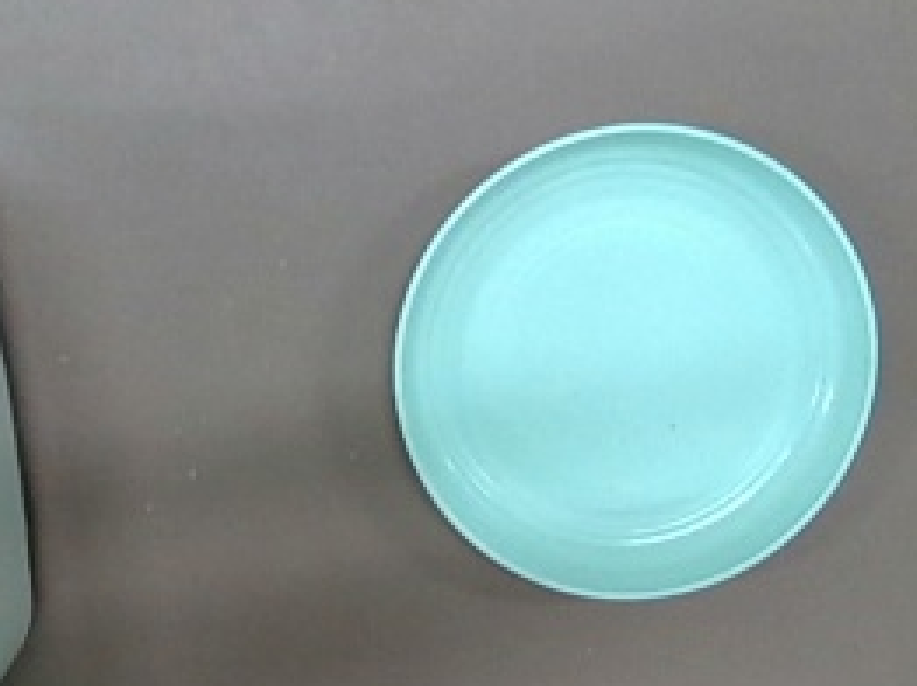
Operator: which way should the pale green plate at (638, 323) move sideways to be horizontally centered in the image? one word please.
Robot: Left
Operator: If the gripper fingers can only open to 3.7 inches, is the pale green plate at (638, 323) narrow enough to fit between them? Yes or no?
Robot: No
